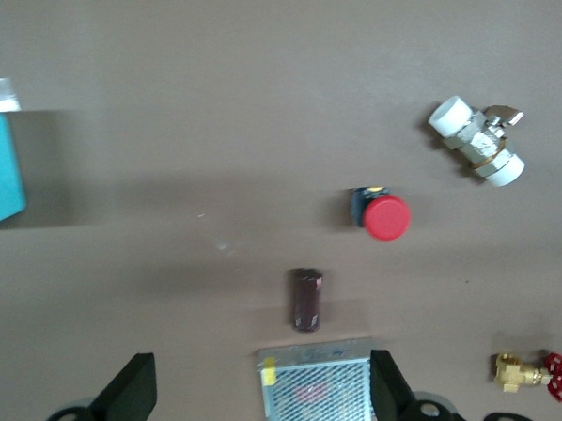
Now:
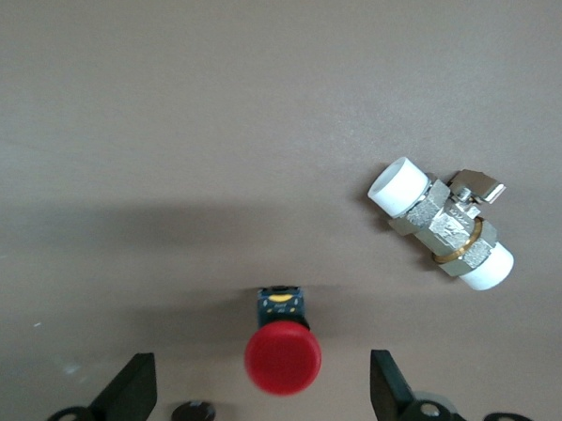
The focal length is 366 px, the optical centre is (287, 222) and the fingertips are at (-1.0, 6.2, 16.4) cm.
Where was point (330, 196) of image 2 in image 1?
[401, 125]
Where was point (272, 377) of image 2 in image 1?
[381, 228]
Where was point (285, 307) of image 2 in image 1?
[378, 194]
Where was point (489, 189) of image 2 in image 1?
[512, 115]
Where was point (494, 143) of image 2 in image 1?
[515, 86]
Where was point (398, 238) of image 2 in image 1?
[446, 153]
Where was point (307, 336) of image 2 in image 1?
[402, 203]
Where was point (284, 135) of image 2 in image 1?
[370, 82]
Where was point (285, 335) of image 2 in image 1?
[386, 203]
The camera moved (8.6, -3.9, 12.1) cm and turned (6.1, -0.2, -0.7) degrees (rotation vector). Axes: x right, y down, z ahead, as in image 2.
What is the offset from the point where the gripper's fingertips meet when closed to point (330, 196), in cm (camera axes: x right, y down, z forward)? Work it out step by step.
Same point in image 1: (401, 125)
Lens distortion: small
With the camera's turn undone = (401, 125) rotated by (-6.1, 0.2, 0.7) degrees = (401, 167)
Shift in x = 401 - 330 = 71 px
Pixels from centre = 401 - 287 = 114 px
Depth = (focal length * move right - pixels from centre * move ahead) / shift = (366 * 8.6 - 114 * 12.1) / 71 = (3147.6 - 1379.4) / 71 = 1768.2 / 71 = 24.9 cm
Right of the camera = (x - centre x) * depth / focal length = (330 - 287) * 24.9 / 366 = 2.9 cm
Down from the camera = (y - centre y) * depth / focal length = (196 - 222) * 24.9 / 366 = -1.8 cm
From the fingertips = (right, down, depth) - fingertips = (2.9, -1.8, 24.9) - (-1.0, 6.2, 16.4) = (3.9, -8.0, 8.5) cm
Between the fingers? no
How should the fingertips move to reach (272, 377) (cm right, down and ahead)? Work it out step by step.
Same point in image 1: (381, 228)
Lens distortion: small
With the camera's turn undone = (381, 228) rotated by (-6.1, 0.2, 0.7) degrees = (383, 268)
Shift in x = 383 - 272 = 111 px
Pixels from centre = 383 - 287 = 96 px
Depth = (focal length * move right - pixels from centre * move ahead) / shift = (366 * 8.6 - 96 * 12.1) / 111 = (3147.6 - 1161.6) / 111 = 1986 / 111 = 17.9 cm
Right of the camera = (x - centre x) * depth / focal length = (272 - 287) * 17.9 / 366 = -0.7 cm
Down from the camera = (y - centre y) * depth / focal length = (377 - 222) * 17.9 / 366 = 7.6 cm
From the fingertips = (right, down, depth) - fingertips = (-0.7, 7.6, 17.9) - (-1.0, 6.2, 16.4) = (0.3, 1.4, 1.5) cm
Between the fingers? maybe
